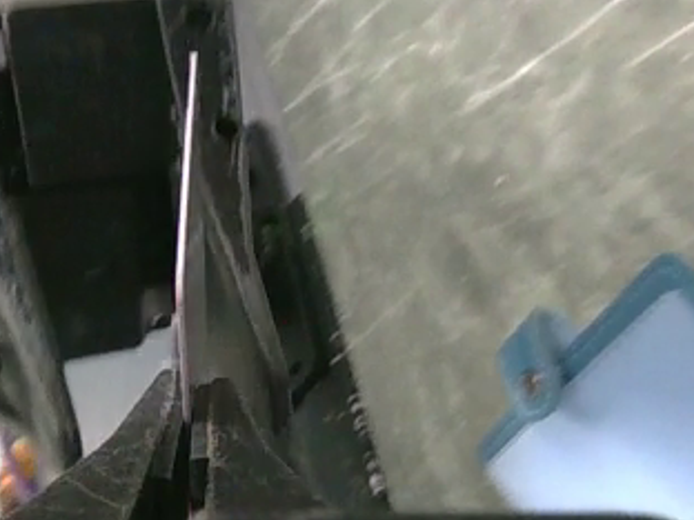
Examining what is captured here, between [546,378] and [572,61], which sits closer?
[546,378]

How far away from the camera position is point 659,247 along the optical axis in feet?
1.017

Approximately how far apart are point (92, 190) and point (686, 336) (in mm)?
169

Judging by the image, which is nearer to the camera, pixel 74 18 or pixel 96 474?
pixel 96 474

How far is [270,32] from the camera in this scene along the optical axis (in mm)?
601

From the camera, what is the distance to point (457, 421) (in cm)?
36.8

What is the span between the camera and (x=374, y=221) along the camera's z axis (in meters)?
0.449

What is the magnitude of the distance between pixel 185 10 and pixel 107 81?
3.0cm

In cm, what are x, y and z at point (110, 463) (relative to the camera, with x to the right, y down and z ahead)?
(-2.7, 2.3, 9.7)

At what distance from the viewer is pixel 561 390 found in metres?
0.282

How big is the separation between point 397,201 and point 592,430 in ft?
0.607

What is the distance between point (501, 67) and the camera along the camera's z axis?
398 millimetres

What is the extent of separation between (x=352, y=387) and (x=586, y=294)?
0.140 meters

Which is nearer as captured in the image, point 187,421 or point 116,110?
point 187,421

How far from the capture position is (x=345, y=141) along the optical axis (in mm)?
488

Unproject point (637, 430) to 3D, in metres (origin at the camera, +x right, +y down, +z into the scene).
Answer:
(0.085, 0.051, 0.270)

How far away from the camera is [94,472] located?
0.093m

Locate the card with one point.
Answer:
(187, 178)
